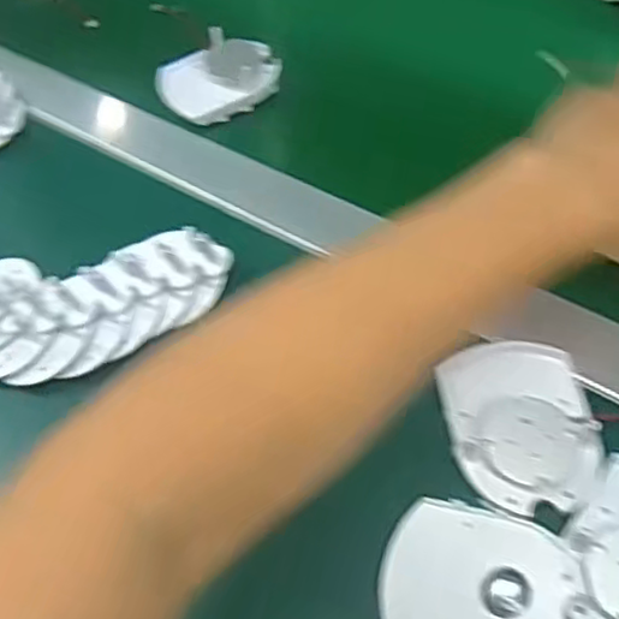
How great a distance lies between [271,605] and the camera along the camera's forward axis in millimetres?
476

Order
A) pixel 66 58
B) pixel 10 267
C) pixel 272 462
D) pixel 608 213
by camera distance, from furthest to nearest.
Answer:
pixel 66 58 > pixel 10 267 > pixel 608 213 > pixel 272 462

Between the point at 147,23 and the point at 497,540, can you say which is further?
the point at 147,23

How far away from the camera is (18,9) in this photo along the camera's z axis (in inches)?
27.73

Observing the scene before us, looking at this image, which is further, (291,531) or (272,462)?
(291,531)

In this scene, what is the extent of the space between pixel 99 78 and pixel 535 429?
62.6 cm

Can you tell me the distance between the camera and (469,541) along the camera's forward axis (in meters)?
0.36

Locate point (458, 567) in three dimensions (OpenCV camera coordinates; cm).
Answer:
(6.0, 10.5, 35.4)

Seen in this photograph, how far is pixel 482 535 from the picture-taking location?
14.03 inches

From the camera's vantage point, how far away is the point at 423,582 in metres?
0.35

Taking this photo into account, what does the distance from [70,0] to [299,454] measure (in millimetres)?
637

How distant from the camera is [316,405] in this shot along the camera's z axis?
0.29 m

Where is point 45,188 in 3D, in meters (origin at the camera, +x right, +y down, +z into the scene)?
(-0.185, -0.084, 0.539)

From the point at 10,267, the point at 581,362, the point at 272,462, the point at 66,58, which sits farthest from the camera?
the point at 66,58

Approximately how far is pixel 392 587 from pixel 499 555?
0.05 metres

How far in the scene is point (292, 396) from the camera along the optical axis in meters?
0.28

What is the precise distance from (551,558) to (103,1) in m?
0.69

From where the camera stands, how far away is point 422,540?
36.4 cm

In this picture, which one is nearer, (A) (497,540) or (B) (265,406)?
(B) (265,406)

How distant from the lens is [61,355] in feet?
1.41

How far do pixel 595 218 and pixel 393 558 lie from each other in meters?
0.17

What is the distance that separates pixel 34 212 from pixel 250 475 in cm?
33.9

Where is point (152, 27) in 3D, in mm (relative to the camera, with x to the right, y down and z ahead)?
(-173, -312, 844)
